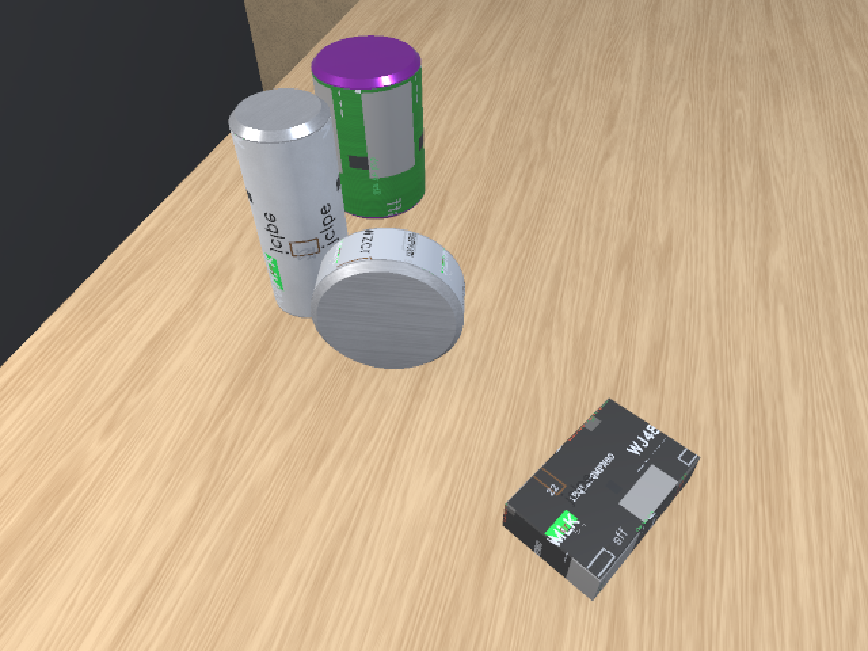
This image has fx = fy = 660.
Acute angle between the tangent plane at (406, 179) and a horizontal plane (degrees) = 90
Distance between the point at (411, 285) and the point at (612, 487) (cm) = 14.0
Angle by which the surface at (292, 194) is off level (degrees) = 90
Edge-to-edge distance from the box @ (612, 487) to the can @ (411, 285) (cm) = 8.3
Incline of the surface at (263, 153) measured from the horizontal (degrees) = 90
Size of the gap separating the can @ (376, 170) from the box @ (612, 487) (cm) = 22.2
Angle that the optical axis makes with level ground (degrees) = 46
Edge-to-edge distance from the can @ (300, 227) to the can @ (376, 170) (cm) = 5.6
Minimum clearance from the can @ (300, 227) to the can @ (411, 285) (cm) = 1.0
